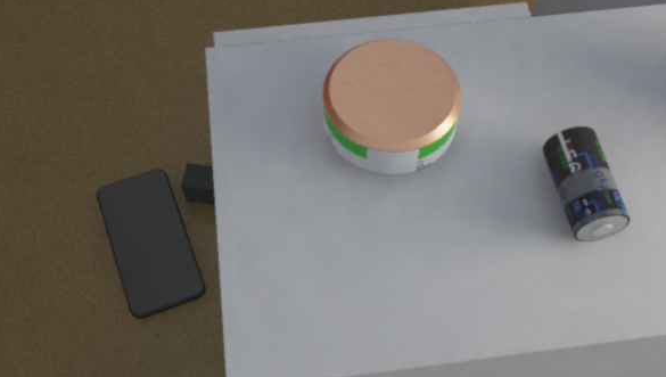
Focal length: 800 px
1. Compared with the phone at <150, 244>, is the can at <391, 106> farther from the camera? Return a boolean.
False
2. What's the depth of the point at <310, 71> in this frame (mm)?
About 538 millimeters.
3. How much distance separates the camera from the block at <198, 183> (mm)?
About 750 millimeters.
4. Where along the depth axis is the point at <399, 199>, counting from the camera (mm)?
About 488 millimeters.
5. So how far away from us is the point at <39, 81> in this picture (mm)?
About 849 millimeters.
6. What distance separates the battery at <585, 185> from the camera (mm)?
About 456 millimeters.
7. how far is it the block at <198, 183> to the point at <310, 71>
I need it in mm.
About 250 millimeters.
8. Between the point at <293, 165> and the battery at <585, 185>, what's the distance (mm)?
About 176 millimeters.
